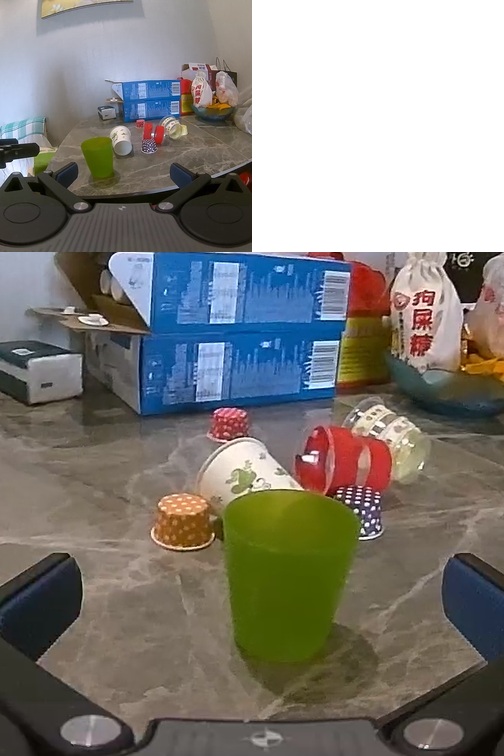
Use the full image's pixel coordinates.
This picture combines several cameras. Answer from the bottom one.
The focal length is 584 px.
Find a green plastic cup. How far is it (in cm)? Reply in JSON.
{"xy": [288, 576], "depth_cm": 28.8}
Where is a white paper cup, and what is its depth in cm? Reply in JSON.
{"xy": [242, 474], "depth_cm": 42.9}
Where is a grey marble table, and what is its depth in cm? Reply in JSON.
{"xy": [44, 490], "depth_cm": 50.1}
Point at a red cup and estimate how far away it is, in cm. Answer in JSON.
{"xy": [343, 459], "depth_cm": 48.5}
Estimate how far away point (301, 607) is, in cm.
29.8
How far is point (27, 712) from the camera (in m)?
0.061
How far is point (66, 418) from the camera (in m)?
0.691
